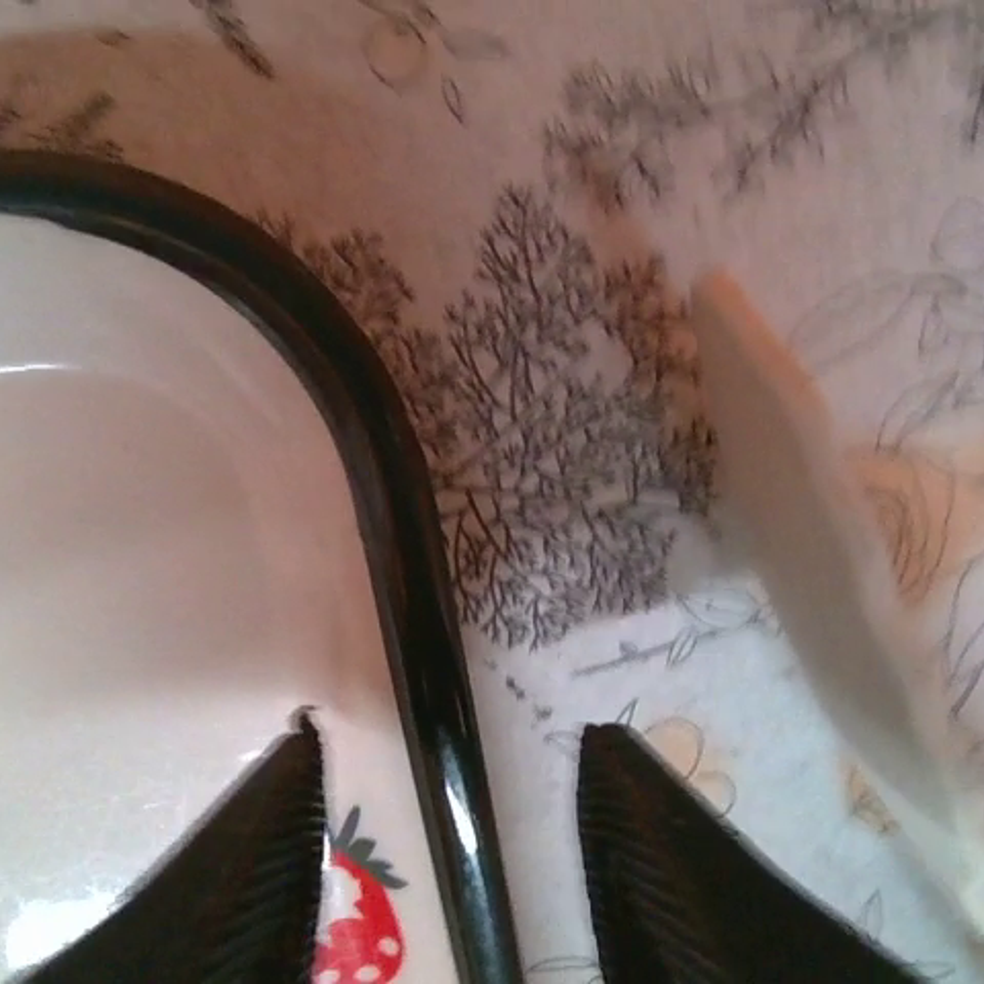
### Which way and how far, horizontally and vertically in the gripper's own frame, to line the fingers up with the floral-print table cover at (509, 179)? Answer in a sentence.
Aligning the claw with the floral-print table cover at (509, 179) in the gripper frame takes 0.007 m to the right and 0.063 m up.

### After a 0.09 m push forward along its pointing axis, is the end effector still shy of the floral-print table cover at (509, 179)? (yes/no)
No

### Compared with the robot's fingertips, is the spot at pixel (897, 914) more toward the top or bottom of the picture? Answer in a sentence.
The spot at pixel (897, 914) is closer to the bottom edge than the robot's fingertips.

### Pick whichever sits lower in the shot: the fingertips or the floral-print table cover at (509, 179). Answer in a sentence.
The fingertips are lower in the shot.

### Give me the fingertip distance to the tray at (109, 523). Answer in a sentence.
The Euclidean distance from the gripper fingertips to the tray at (109, 523) is 0.052 m.

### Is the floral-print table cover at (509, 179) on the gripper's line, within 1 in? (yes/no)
No

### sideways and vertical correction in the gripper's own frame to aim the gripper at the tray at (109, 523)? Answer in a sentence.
The in-plane displacement from the gripper axis to the tray at (109, 523) amounts to 0.043 m to the left and 0.024 m up.

